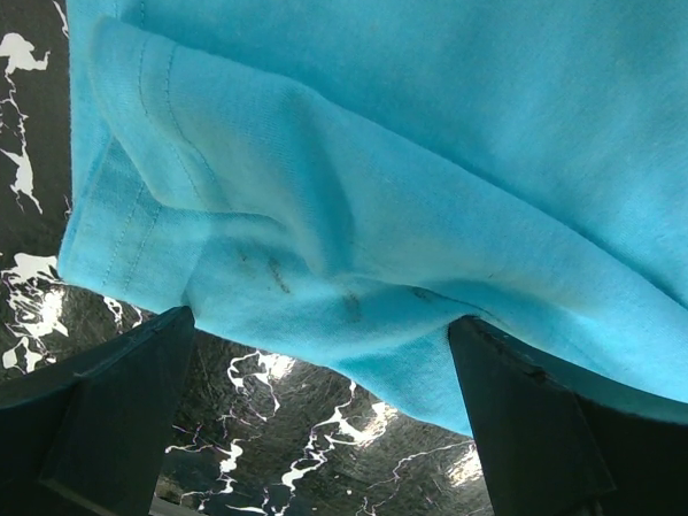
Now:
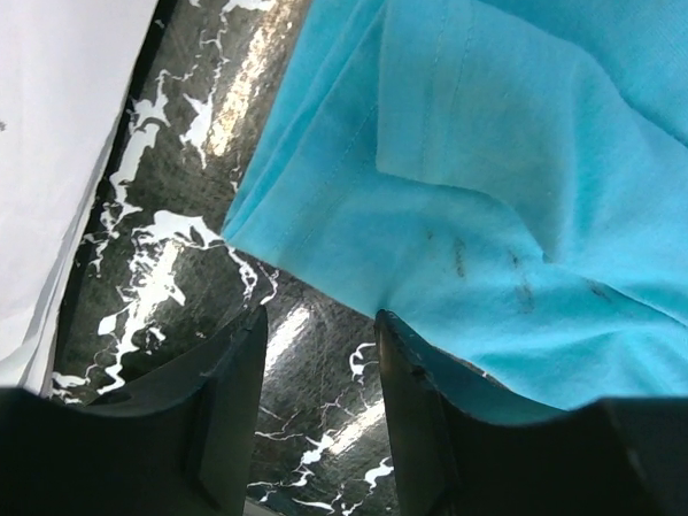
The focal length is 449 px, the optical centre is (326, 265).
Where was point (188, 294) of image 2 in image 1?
[69, 326]
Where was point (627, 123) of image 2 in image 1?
[365, 142]
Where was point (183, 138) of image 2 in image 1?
[14, 188]
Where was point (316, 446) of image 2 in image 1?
[228, 455]
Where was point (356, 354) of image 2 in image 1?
[232, 368]
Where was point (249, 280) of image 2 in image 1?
[115, 309]
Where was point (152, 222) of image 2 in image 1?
[14, 264]
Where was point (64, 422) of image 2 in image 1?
on the gripper
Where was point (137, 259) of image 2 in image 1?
[14, 298]
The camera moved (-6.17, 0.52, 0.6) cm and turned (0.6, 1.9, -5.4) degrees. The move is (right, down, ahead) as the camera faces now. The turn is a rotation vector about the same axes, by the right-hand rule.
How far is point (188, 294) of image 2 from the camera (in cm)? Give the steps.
In image 1: (69, 326)
Lens distortion: small
Corrected for the turn = (69, 326) rotated by (-0.6, -1.9, 5.4) degrees = (44, 306)
Shift in x = 44 - 188 = -144 px
Pixels from centre = 44 - 326 = -282 px
Depth = (focal length × move right - pixels from centre × move ahead) / shift = (449 × (-6.17) - (-282) × 0.6) / (-144) = (-2770.33 - (-169.2)) / (-144) = -2601.13 / (-144) = 18.1 cm
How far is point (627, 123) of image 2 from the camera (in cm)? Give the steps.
In image 1: (365, 142)
Lens distortion: small
Corrected for the turn = (365, 142) rotated by (-0.6, -1.9, 5.4) degrees = (361, 151)
Shift in x = 361 - 627 = -266 px
Pixels from centre = 361 - 326 = 35 px
Depth = (focal length × move right - pixels from centre × move ahead) / shift = (449 × (-6.17) - 35 × 0.6) / (-266) = (-2770.33 - 21) / (-266) = -2791.33 / (-266) = 10.5 cm
